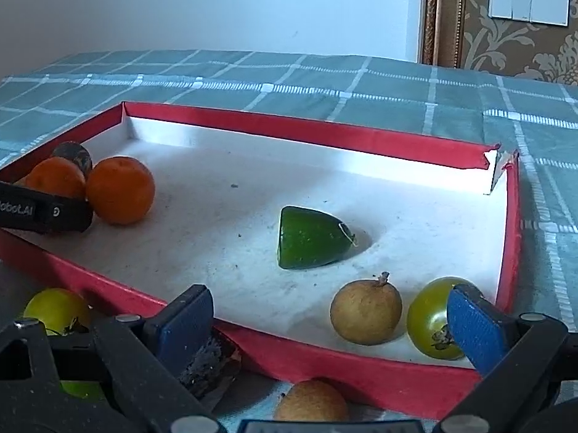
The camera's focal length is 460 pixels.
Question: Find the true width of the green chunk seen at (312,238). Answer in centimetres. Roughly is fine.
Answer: Roughly 4 cm.

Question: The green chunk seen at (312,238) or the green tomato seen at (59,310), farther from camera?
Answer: The green chunk is the farther one.

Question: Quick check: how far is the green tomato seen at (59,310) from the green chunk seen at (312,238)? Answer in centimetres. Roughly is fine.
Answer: Roughly 12 cm in a straight line.

